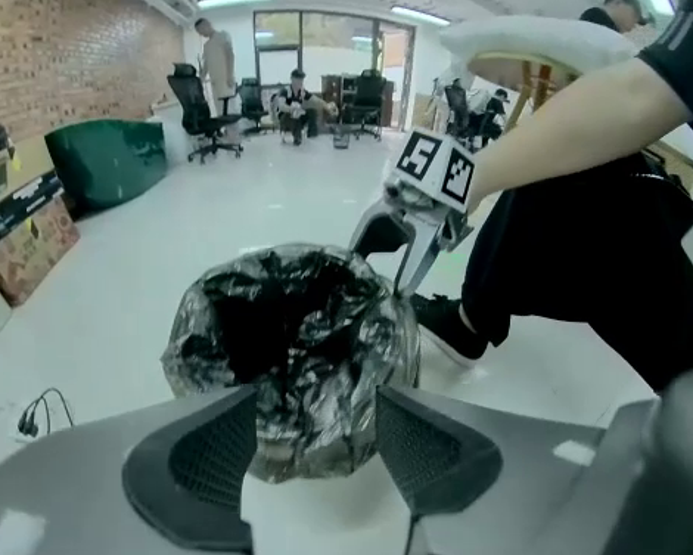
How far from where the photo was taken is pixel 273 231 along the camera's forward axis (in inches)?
36.46

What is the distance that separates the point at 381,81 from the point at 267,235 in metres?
3.87

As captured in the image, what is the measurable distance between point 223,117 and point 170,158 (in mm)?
736

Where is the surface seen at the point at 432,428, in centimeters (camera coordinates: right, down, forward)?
(2.7, 4.5, 5.9)

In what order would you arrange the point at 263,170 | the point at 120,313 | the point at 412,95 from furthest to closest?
the point at 412,95 > the point at 263,170 > the point at 120,313

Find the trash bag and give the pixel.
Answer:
(282, 332)

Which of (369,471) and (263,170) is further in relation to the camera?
(263,170)

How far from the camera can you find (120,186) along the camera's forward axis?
3.535 feet

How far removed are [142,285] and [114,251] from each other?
0.43 meters

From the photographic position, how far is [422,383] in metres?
0.49

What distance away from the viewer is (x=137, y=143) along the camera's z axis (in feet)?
3.63

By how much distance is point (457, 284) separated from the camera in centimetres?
79.2

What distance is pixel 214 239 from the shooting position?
84.3 centimetres

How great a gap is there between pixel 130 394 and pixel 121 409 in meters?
0.04

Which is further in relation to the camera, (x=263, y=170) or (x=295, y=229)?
(x=263, y=170)

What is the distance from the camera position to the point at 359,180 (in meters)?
1.55

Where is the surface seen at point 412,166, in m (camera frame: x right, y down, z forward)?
(0.078, -0.129, 0.244)

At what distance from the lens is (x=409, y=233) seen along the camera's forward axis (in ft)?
0.99
